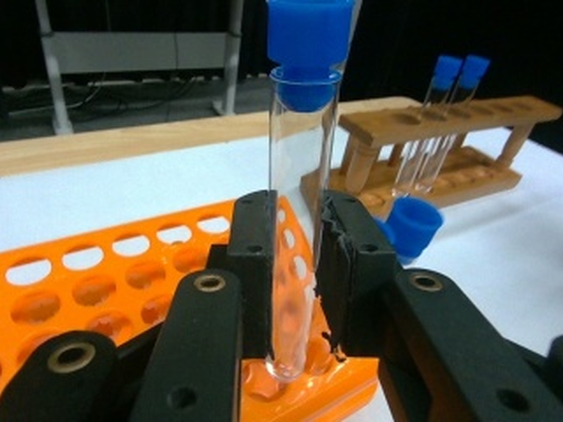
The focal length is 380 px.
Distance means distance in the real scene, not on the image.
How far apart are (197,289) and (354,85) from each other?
5.143 feet

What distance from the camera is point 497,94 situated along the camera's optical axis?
107.5 centimetres

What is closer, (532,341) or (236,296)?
(236,296)

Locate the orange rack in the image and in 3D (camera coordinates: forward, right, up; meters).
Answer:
(62, 291), at (0.155, -0.093, -0.034)

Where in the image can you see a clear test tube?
(296,211)

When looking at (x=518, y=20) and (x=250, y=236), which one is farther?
(x=518, y=20)

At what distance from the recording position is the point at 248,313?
0.274 ft

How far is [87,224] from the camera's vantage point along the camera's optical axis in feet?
0.850

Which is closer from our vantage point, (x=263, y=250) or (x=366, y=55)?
(x=263, y=250)

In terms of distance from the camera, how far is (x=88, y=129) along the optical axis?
1.591m

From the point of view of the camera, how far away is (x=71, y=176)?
0.980ft

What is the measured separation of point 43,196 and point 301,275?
0.264 m

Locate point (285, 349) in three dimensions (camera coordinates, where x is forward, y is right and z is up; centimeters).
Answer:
(9.7, 0.1, -3.5)

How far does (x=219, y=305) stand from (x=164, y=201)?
24.4 centimetres

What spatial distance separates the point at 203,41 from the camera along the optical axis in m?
1.661

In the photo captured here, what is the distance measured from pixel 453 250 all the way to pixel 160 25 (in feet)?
6.479

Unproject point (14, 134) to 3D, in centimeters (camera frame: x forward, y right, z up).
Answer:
(148.4, -108.6, 31.2)

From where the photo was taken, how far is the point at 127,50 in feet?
4.955

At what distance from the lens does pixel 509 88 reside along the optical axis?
1.045 meters
